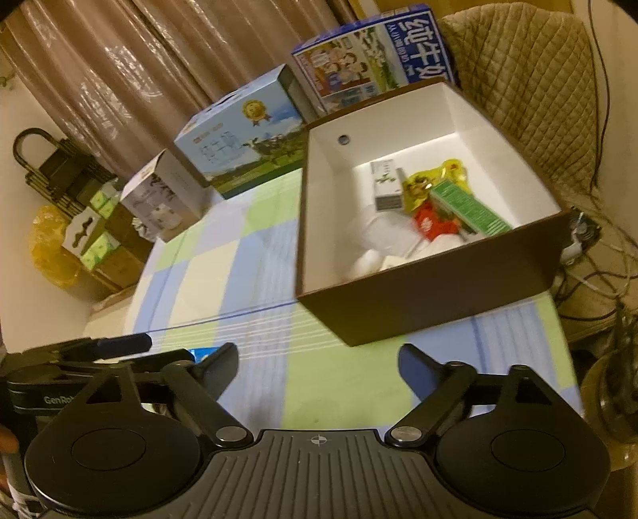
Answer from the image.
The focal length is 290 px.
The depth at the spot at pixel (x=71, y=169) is 140 centimetres.
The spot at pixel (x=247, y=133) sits 54 centimetres from the camera.
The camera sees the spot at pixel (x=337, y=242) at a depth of 41 centimetres.
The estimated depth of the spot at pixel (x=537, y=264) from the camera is 22 centimetres.
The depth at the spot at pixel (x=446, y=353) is 28 centimetres.
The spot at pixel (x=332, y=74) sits 48 centimetres from the camera.
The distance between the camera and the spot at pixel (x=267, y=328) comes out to 41 centimetres.
